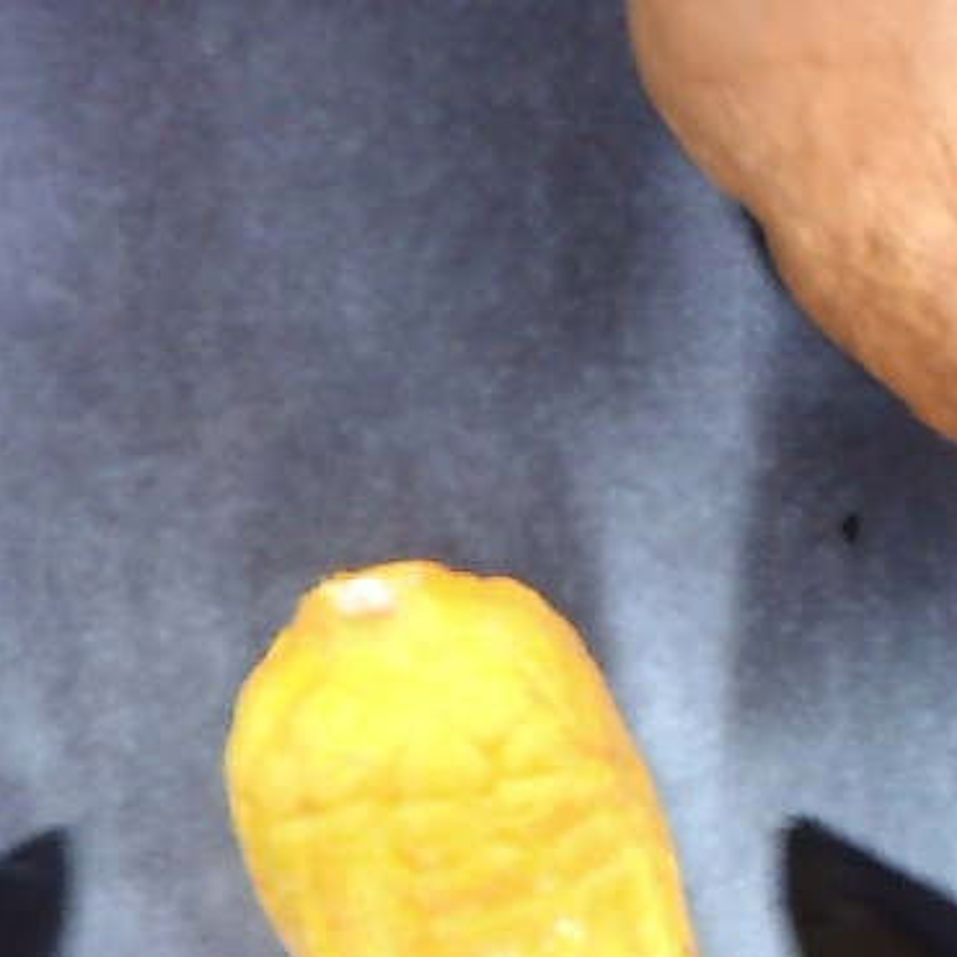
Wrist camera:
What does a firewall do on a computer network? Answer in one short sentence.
It blocks unwanted or unsafe network traffic.
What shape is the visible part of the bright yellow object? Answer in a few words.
Elongated with a rounded end
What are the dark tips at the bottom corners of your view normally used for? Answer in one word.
Grasping
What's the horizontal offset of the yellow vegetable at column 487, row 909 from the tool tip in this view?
Right 0.006 meters
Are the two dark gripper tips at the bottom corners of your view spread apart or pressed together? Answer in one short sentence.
The gripper tips are spread apart.
